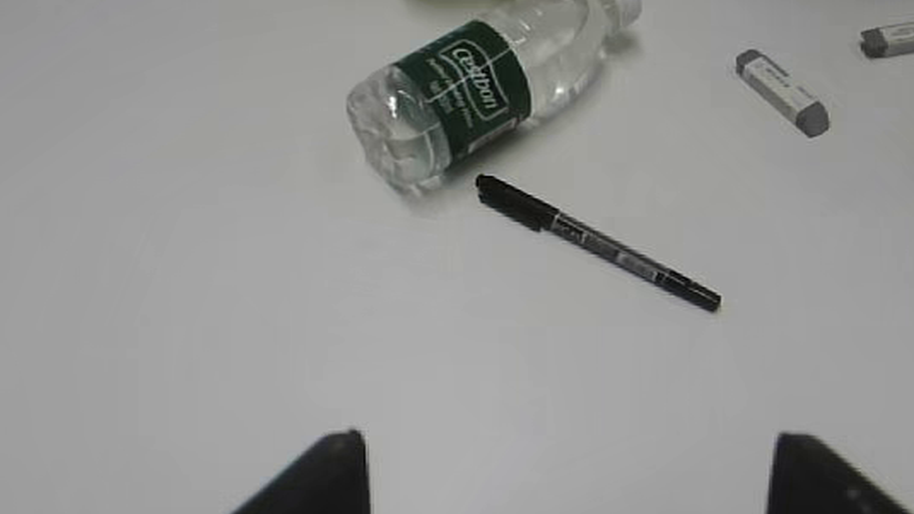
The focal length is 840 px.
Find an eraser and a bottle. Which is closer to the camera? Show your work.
Eraser: pixel (761, 72), depth ≈ 47.7 cm
Bottle: pixel (515, 67), depth ≈ 42.7 cm
Comparison: 42.7 < 47.7
Answer: bottle
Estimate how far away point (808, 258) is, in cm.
41.9
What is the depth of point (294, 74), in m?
0.494
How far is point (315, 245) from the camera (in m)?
0.426
